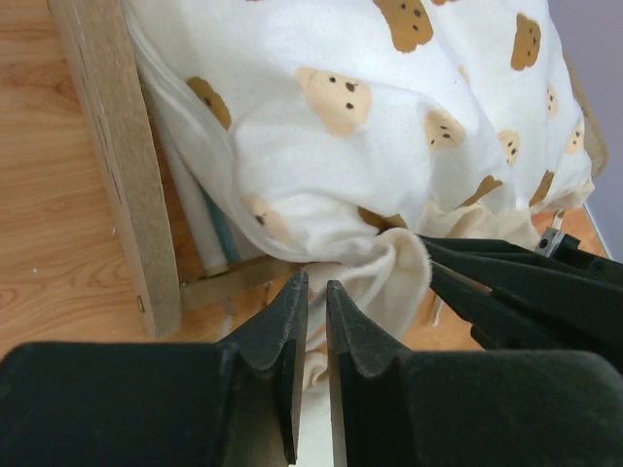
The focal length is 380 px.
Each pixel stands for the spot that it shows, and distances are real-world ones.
Please estimate how far the point at (236, 320) lies from the point at (542, 42).
Answer:
13.6 inches
the depth at the point at (254, 267)?
Answer:
10.1 inches
In this image, is the point at (542, 42) over 20 inches away from the camera?
Answer:
no
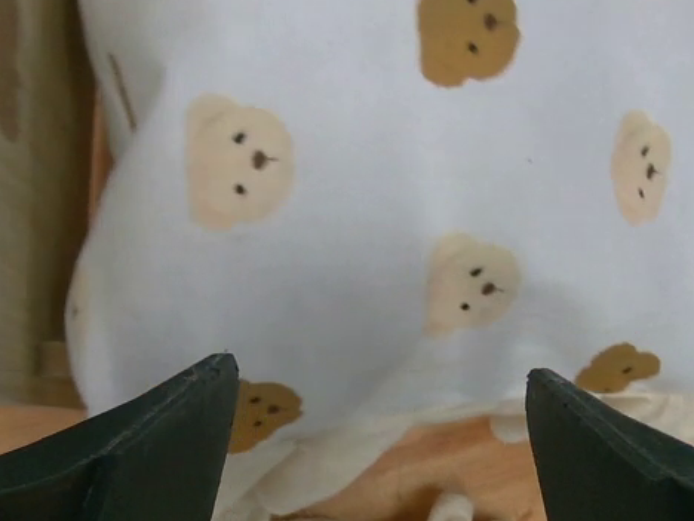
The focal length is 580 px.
Please estimate how far the point at (423, 210) lies from the point at (610, 83).
Answer:
3.2 inches
the depth at the point at (260, 306)?
Answer:
6.7 inches
In this image, is the point at (423, 210) over 10 inches away from the camera?
Answer:
no
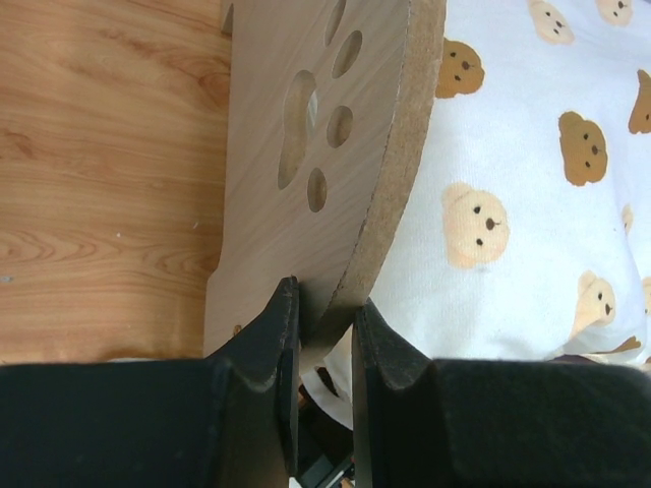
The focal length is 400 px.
Please estimate how far the point at (116, 184) lies from the point at (370, 225).
Answer:
12.1 inches
the depth at the point at (116, 184)?
Answer:
13.4 inches
In this image, is the point at (94, 271) over 30 inches away from the camera?
Answer:
no
